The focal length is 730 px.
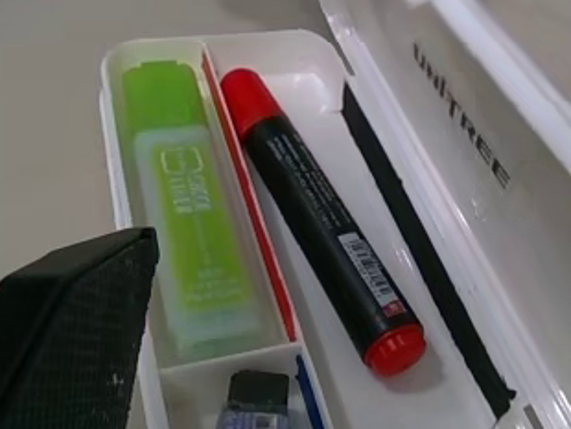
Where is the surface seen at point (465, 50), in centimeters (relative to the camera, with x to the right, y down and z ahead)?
(4.2, -3.9, 16.8)

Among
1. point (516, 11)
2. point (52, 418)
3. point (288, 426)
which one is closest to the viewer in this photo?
point (52, 418)

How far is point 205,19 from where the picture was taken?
12.63 inches

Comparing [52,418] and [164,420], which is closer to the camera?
[52,418]

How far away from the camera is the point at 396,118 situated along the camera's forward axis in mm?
248

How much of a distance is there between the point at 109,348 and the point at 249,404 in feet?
0.332

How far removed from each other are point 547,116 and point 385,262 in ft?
0.349

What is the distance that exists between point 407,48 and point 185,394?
118 mm

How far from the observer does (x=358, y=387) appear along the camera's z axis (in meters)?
0.204

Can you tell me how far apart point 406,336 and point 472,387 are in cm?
2.9

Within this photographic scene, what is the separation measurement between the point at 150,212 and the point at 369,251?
0.217ft

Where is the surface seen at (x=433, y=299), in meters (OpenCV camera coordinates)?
(0.046, 0.026, 0.223)

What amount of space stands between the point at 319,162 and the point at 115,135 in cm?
7.1

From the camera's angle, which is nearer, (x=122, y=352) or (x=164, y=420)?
(x=122, y=352)

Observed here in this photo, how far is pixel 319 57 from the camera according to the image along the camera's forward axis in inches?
11.20

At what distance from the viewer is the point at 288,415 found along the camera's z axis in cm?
19.2

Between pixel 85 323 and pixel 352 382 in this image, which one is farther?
pixel 352 382

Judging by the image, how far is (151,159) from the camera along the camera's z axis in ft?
0.755

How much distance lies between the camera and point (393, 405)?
0.200m

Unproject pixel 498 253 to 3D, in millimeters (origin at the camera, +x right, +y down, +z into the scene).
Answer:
(59, 11, 200)

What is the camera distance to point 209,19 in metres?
0.321

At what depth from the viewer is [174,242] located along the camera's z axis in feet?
0.690

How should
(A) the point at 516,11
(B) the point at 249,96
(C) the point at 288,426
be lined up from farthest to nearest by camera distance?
(A) the point at 516,11
(B) the point at 249,96
(C) the point at 288,426
